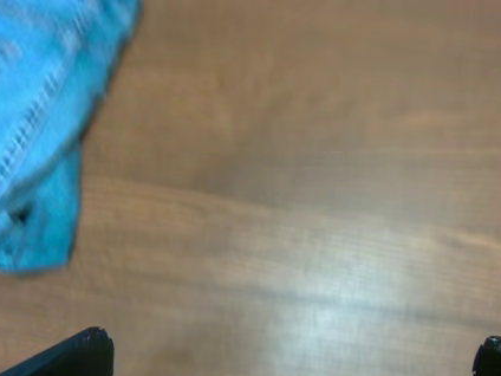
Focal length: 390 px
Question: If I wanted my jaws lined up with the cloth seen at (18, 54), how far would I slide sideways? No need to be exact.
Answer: 23 centimeters to the left.

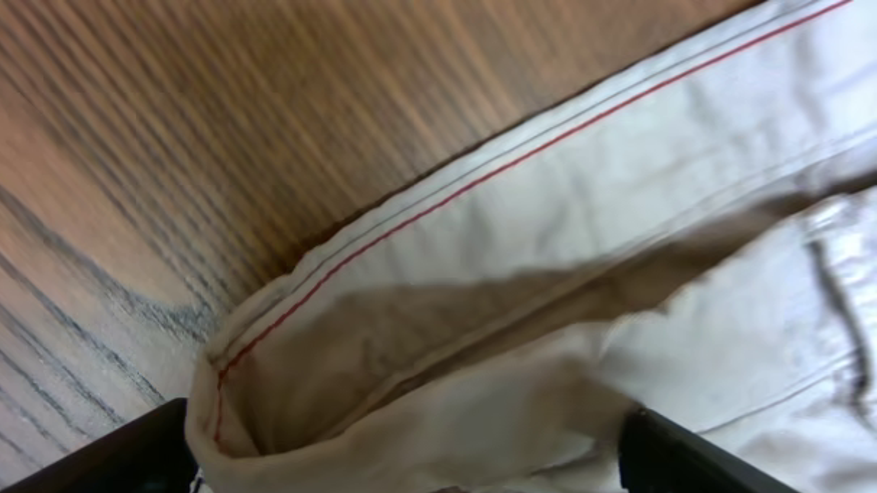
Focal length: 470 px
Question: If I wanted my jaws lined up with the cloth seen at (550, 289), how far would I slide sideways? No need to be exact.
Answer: 3 centimeters to the right.

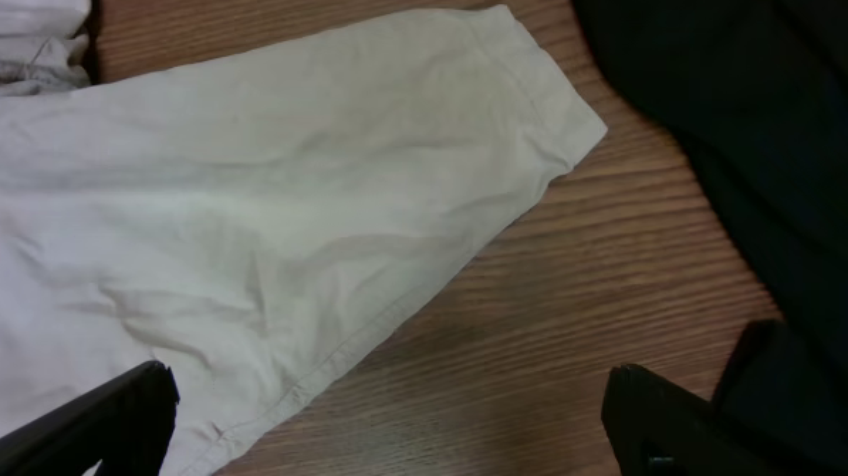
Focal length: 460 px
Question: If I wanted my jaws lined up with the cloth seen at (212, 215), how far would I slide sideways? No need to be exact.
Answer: 11 centimeters to the left.

